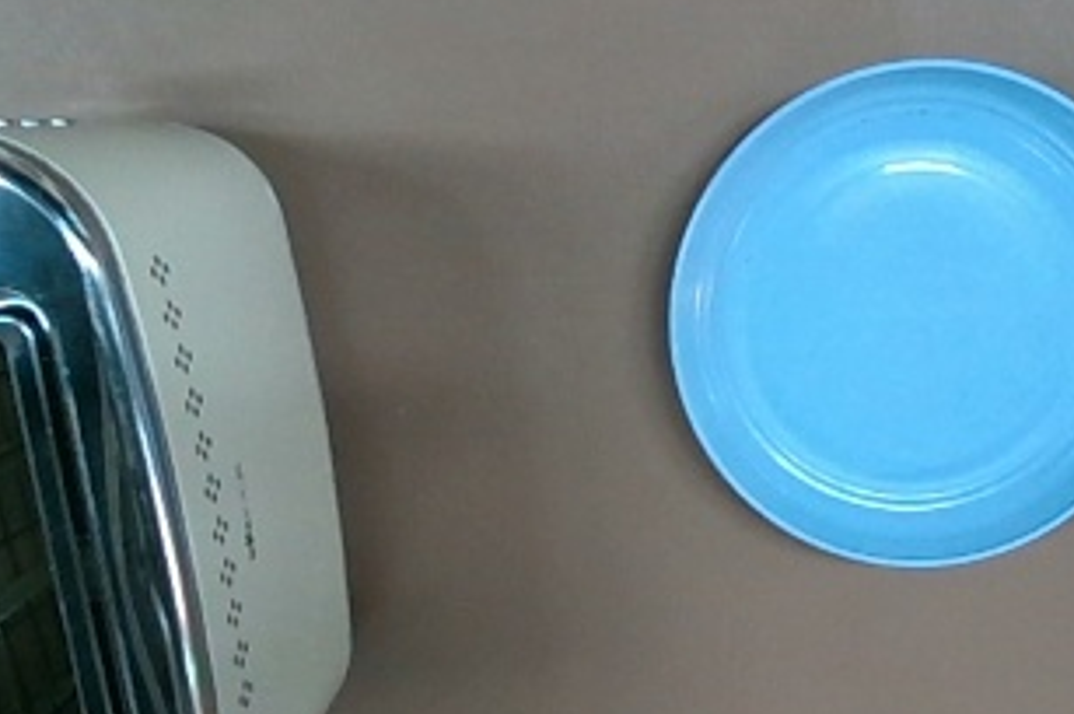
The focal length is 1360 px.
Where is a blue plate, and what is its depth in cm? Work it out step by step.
Pixel: (928, 285)
Edge pixels: (923, 61), (923, 565)
Apparent span = 565 - 61 = 504 px
True span ≈ 20.0 cm
Distance from the camera = focal length * true span / apparent span = 1360 * 20.0 / 504 = 54.0 cm
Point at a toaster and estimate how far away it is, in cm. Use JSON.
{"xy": [36, 327], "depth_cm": 35.7}
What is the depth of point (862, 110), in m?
0.519
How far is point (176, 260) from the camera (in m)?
0.402
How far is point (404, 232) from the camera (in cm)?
53.7
